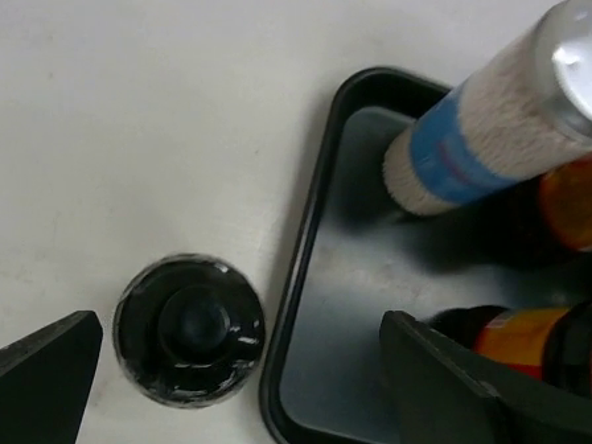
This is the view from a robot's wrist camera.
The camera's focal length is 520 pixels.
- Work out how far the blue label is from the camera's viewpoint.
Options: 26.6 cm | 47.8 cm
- 26.6 cm
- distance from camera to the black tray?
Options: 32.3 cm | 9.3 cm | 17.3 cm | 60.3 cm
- 32.3 cm
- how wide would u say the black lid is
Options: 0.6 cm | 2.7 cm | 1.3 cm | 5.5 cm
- 5.5 cm
